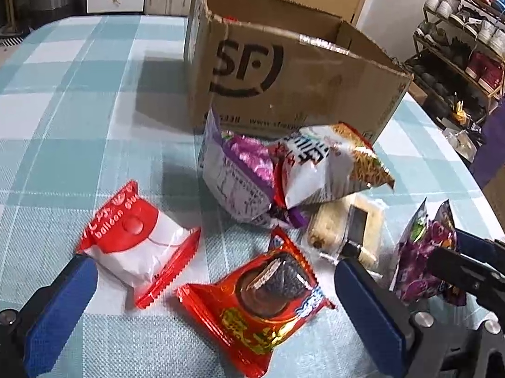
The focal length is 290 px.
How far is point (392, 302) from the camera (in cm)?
7.0
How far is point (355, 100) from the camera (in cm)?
25.7
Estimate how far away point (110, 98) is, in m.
0.308
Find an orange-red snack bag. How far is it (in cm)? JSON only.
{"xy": [260, 303], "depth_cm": 15.6}
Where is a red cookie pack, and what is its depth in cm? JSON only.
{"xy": [129, 236], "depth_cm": 17.2}
